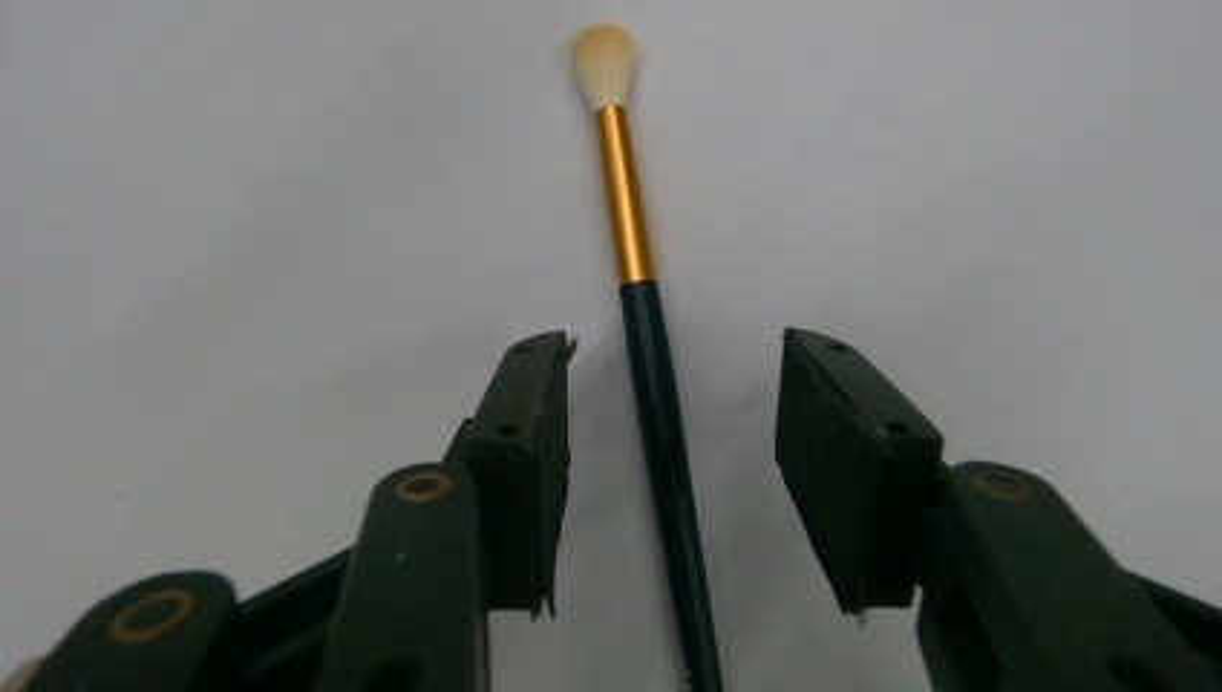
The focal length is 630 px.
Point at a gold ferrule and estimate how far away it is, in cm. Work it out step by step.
Position in the image: (626, 209)
Opposite edges: (608, 107), (637, 280)
Apparent span = √((637 - 608)² + (280 - 107)²) = 175 px
Real span ≈ 3.5 cm
Depth = focal length · real span / apparent span = 630 · 3.5 / 175 = 12.6 cm
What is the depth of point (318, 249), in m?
0.13
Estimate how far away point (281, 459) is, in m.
0.12
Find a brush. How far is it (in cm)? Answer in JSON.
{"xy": [603, 53], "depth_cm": 12.4}
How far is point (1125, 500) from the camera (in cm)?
12.0
